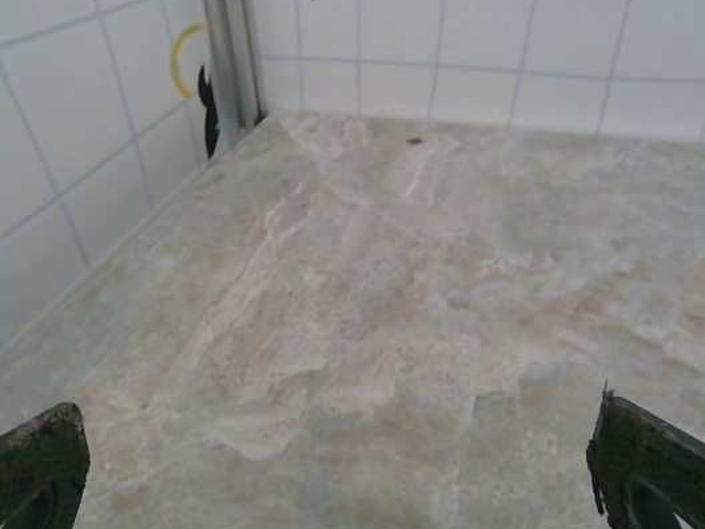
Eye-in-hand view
point (565, 55) z distance from camera	436 millimeters
lens-to-point (673, 378) distance	236 millimeters
proximity winner point (371, 438) vs point (387, 119)	Point (371, 438)
point (496, 521) vs point (546, 34) nearer	Point (496, 521)
point (96, 253) observed depth	382 millimeters
distance between point (371, 438) and point (673, 378)	136 millimeters
